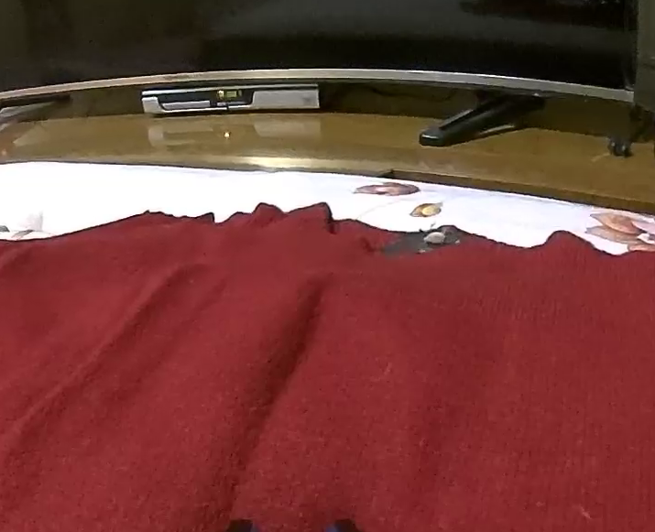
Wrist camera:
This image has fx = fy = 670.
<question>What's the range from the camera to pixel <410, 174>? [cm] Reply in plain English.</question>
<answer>Looking through the camera, pixel <410, 174> is about 69.6 cm away.</answer>
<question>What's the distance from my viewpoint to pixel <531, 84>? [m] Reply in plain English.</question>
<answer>Pixel <531, 84> is at a depth of 0.778 m.</answer>
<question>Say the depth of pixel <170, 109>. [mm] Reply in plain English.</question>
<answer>From the lens, pixel <170, 109> is about 975 mm away.</answer>
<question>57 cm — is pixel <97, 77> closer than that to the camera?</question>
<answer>no</answer>
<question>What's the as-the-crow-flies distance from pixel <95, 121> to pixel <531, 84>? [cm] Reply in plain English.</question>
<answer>The distance of pixel <95, 121> from pixel <531, 84> is about 64.6 cm.</answer>
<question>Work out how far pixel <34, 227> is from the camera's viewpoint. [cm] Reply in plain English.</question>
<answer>The depth of pixel <34, 227> is 37.2 cm.</answer>
